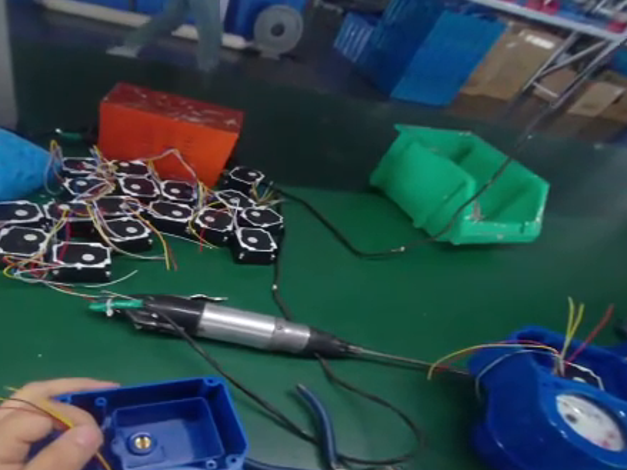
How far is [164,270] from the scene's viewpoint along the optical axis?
440 millimetres

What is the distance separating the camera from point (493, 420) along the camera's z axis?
35.2 centimetres

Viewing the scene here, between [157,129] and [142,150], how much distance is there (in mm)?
43

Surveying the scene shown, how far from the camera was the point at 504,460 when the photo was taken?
333mm

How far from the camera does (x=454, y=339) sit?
48.8 centimetres

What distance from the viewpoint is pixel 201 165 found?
1.939 feet

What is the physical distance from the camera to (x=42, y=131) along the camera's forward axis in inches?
180.66

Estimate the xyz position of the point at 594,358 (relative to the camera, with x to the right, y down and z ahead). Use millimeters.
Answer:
(238, 146, 419)

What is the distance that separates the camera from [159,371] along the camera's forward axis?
33.5 cm

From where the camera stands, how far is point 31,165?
0.47 meters

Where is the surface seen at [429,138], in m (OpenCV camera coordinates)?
(0.157, -0.178, 0.762)

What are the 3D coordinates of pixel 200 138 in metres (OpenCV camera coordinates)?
(-0.140, -0.148, 0.565)

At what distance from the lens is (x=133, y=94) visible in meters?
0.58
